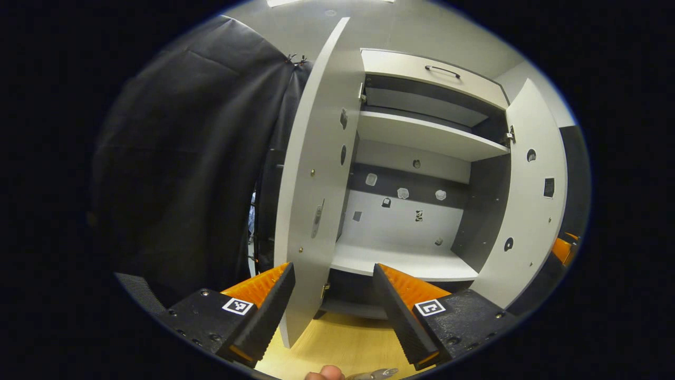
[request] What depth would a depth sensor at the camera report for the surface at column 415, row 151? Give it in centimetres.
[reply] 62.1 cm.
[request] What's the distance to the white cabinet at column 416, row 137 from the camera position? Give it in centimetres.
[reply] 47.5 cm.
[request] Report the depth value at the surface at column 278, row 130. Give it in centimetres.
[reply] 84.6 cm.
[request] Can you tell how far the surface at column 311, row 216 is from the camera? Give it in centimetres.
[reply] 19.7 cm.
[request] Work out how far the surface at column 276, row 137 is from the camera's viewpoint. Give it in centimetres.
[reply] 84.9 cm.
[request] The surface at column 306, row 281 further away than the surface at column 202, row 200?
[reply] No.
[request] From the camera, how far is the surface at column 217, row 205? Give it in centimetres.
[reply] 60.6 cm.
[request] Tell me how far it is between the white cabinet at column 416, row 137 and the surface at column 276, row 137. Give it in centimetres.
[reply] 71.5 cm.
